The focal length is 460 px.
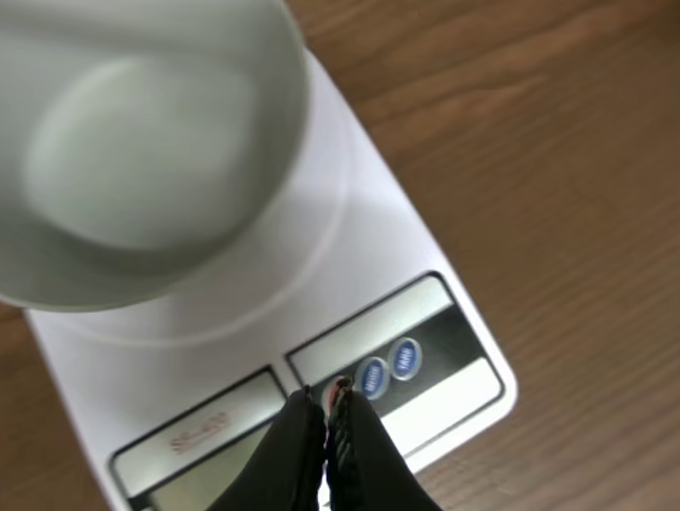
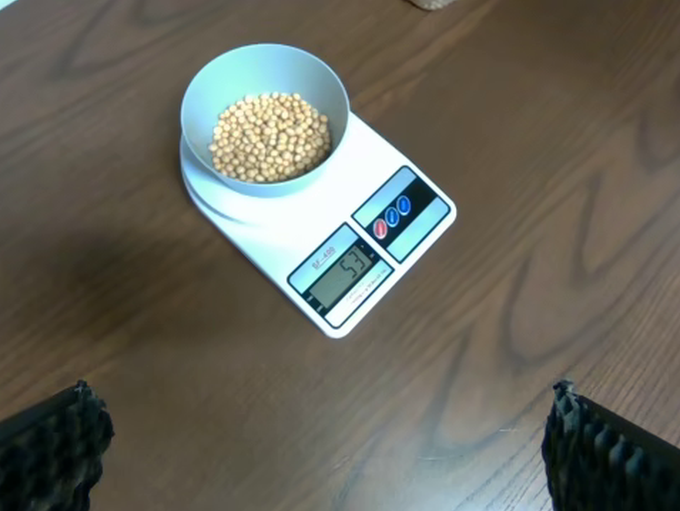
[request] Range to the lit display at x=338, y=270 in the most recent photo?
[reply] 36.1 centimetres
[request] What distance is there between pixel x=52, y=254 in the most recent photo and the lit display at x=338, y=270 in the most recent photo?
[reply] 23.4 centimetres
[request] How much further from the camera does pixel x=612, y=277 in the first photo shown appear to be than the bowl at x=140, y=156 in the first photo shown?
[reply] 3.3 centimetres
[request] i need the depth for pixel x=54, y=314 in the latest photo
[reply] 35.4 centimetres
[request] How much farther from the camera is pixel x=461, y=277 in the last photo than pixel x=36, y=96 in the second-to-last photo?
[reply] 22.2 centimetres
